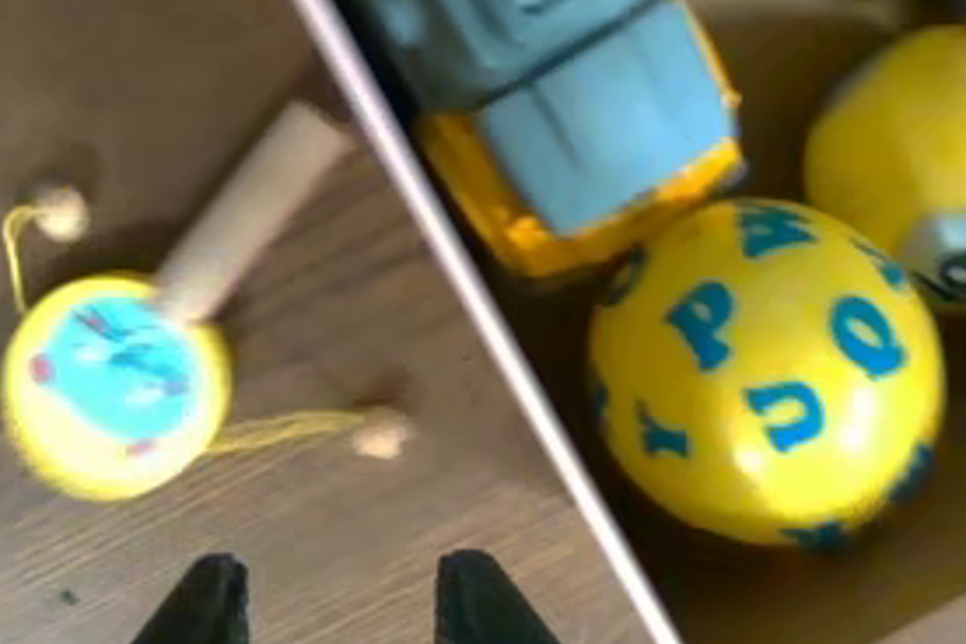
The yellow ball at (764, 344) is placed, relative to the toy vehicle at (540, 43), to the right in this shot.
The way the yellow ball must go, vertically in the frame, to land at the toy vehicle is up.
